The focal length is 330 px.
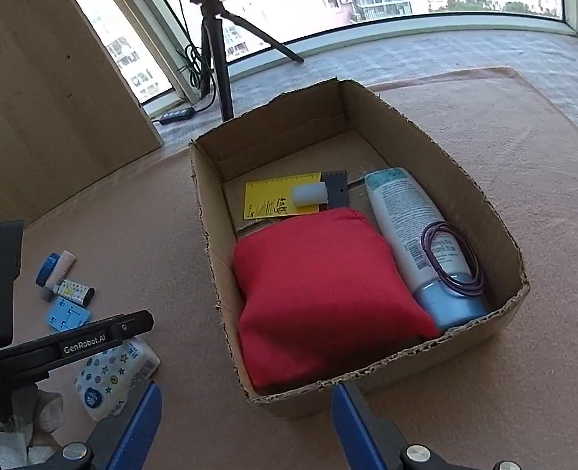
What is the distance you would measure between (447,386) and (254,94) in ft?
1.538

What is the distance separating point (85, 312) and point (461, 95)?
1.667ft

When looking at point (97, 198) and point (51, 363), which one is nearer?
point (51, 363)

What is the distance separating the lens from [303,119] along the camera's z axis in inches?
13.08

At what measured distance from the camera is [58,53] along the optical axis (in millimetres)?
351

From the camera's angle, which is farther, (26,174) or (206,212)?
(26,174)

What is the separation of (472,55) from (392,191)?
391 millimetres

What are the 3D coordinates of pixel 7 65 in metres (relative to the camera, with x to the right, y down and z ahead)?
(-0.411, -0.301, 0.332)

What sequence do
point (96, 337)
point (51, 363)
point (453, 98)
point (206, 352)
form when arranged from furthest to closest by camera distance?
point (453, 98)
point (206, 352)
point (96, 337)
point (51, 363)

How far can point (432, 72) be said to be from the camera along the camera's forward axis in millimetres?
409

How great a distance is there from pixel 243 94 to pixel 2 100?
40.6 cm

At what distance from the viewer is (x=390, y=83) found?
1.312 ft

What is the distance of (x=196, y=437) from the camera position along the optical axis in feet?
0.648

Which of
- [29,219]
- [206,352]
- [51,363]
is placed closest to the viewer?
[51,363]

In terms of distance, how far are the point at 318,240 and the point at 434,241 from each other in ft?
0.247

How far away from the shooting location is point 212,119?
1.575ft

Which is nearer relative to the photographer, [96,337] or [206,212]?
[96,337]

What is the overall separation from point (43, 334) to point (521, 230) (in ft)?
1.684

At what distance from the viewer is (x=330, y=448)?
17.3cm

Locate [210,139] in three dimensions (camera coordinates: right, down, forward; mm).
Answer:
(-75, -97, 318)

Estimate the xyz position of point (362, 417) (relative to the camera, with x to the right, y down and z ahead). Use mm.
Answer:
(23, 53, 87)

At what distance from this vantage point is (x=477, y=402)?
164 millimetres

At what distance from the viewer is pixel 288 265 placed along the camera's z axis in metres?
0.198
